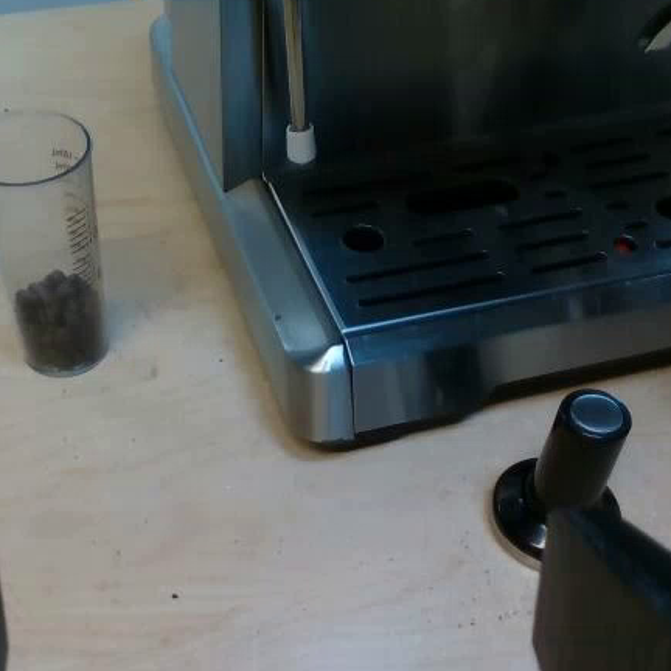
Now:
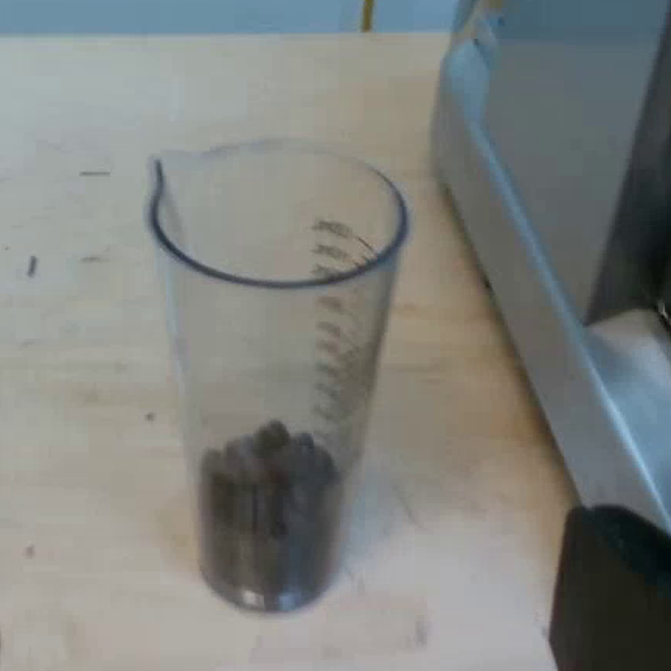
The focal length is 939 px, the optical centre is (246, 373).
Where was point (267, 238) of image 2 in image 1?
[26, 161]
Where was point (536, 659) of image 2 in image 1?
[216, 375]
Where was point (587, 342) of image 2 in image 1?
[228, 203]
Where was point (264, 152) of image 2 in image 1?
[15, 115]
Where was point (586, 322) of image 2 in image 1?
[225, 191]
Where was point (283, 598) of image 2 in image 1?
[75, 367]
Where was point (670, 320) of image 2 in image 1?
[267, 183]
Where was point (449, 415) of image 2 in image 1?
[170, 260]
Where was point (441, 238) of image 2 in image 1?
[165, 152]
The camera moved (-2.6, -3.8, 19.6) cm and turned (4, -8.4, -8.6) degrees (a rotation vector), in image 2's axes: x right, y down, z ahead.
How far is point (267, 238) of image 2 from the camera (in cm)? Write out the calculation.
In image 1: (26, 161)
Lens distortion: small
Corrected for the turn = (26, 161) rotated by (-4, 8.4, 8.6) degrees = (197, 213)
Disparity in x = 197 − 267 = -70 px
Pixels from centre = 197 − 246 = -49 px
Depth = (focal length × move right − pixels from centre × move ahead) / disparity = (939 × (-2.6) − (-49) × 19.6) / (-70) = (-2441.4 − (-960.4)) / (-70) = -1481 / (-70) = 21.2 cm
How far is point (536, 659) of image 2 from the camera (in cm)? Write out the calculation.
In image 1: (216, 375)
Lens distortion: small
Corrected for the turn = (216, 375) rotated by (-4, 8.4, 8.6) degrees = (349, 447)
Disparity in y = 447 − 659 = -212 px
Pixels from centre = 447 − 373 = 74 px
Depth = (focal length × move down − pixels from centre × move ahead) / disparity = (939 × (-3.8) − 74 × 19.6) / (-212) = (-3568.2 − 1450.4) / (-212) = -5018.6 / (-212) = 23.7 cm
